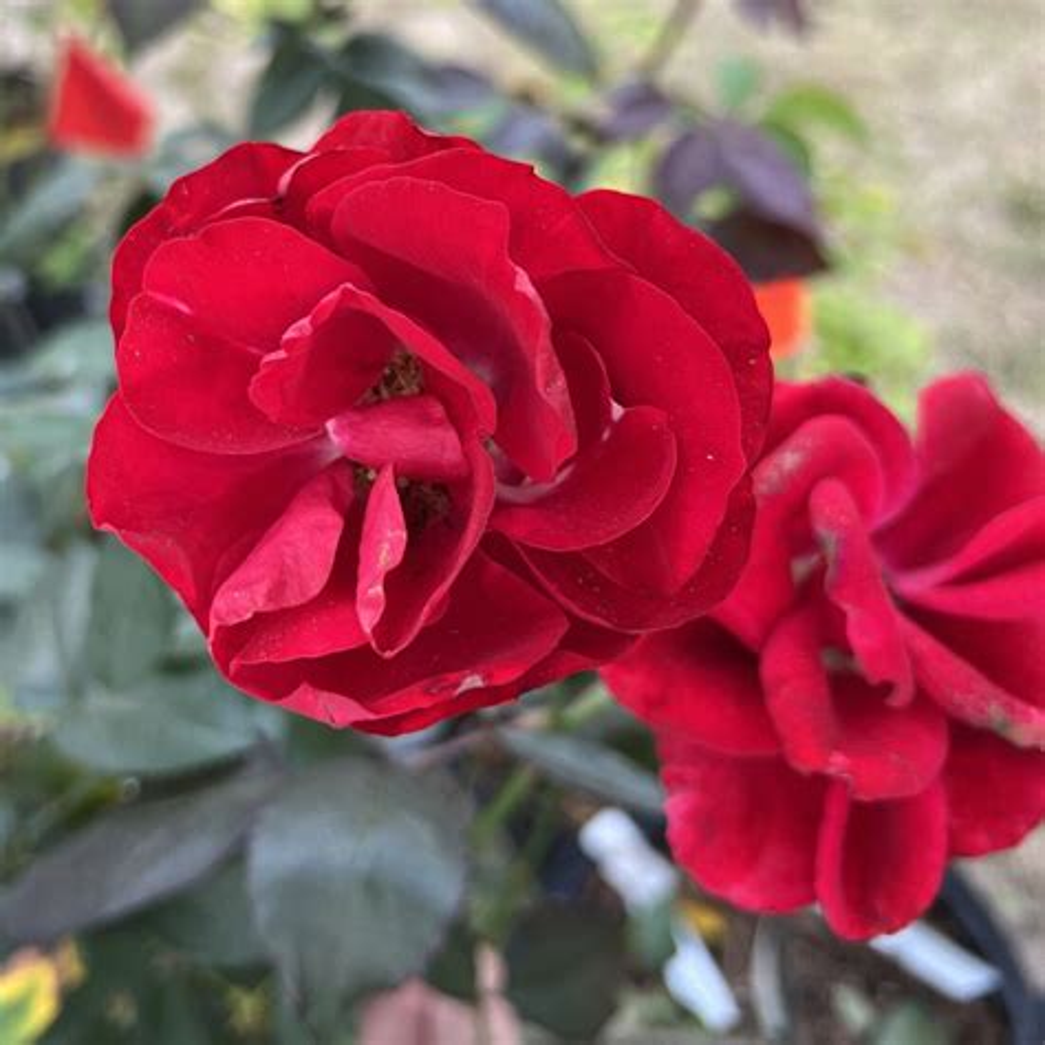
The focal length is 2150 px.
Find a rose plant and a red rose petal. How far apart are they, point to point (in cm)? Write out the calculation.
Rose plant: at (426, 417), depth ≈ 25.6 cm
Red rose petal: at (435, 660), depth ≈ 25.5 cm
Gap in the image plane ≈ 2.9 cm
Depth gap = 25.6 − 25.5 = 0.1 cm
Distance = √(gap in the image plane² + depth gap²) = √(2.9² + 0.1²) = 2.9 cm
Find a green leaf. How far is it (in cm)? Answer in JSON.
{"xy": [356, 880], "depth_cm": 33.7}
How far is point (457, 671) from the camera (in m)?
0.251
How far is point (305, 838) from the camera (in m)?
0.342
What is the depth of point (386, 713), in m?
0.247
